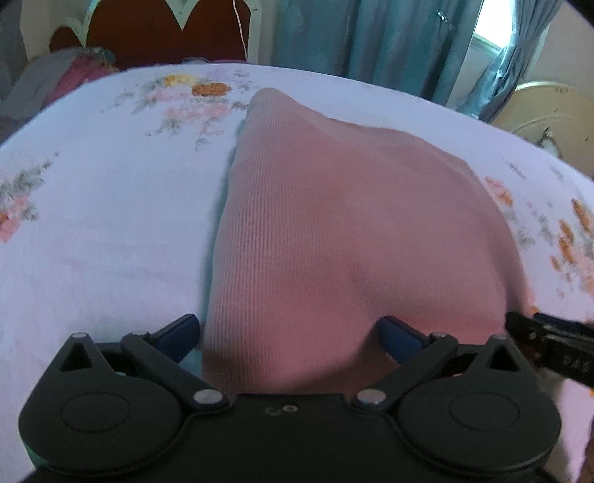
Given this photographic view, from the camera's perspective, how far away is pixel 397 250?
0.519 ft

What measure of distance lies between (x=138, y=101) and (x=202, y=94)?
94 mm

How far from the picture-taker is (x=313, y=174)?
162mm

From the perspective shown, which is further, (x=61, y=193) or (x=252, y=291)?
(x=61, y=193)

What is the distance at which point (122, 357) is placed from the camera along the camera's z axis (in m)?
0.081

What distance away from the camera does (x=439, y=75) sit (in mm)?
962

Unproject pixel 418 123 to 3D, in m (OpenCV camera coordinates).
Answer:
(0.199, -0.202, 0.367)

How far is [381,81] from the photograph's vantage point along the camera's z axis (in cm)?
107.7

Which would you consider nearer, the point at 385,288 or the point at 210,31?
the point at 385,288

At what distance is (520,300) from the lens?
0.162 metres

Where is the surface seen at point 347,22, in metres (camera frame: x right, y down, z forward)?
(0.238, -0.984, 0.861)

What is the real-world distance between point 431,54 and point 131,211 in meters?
1.339

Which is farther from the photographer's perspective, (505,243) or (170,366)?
(505,243)

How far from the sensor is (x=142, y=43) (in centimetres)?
93.6

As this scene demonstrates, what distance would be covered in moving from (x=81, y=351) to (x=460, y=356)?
13.6cm

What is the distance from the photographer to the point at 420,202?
19.2 cm

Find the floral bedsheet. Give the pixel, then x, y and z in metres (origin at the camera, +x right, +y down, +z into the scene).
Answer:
(104, 208), at (-0.150, -0.035, 0.184)

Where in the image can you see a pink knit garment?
[334, 230]

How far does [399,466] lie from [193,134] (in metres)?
0.303
